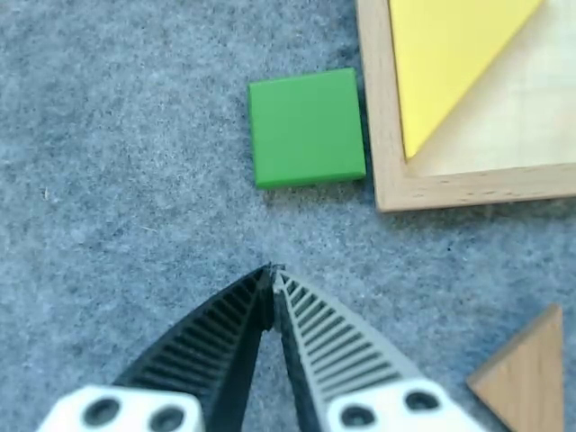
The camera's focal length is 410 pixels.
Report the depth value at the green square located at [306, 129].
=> Depth: 123 mm.
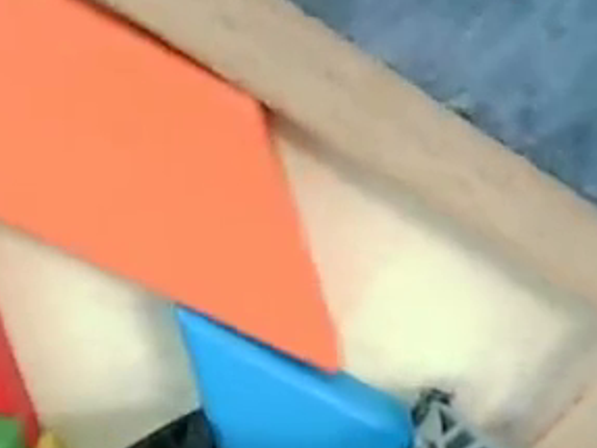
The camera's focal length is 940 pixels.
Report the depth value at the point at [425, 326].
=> Depth: 112 mm.
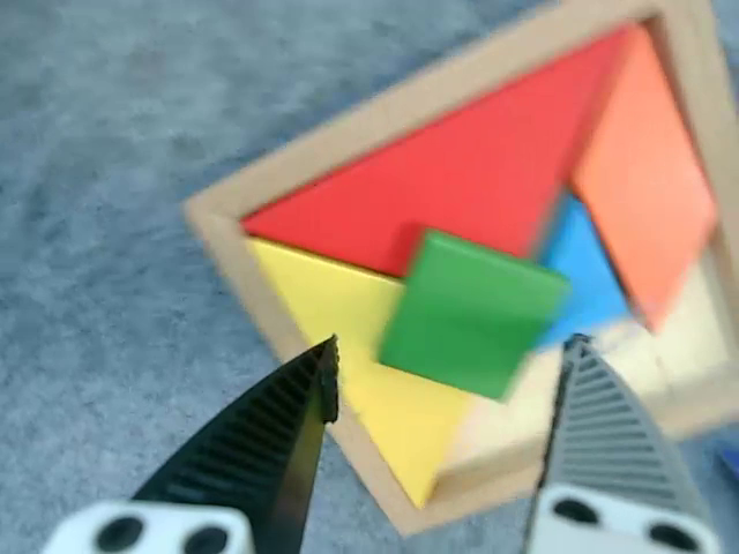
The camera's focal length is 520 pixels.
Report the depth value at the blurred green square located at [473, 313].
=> Depth: 120 mm.
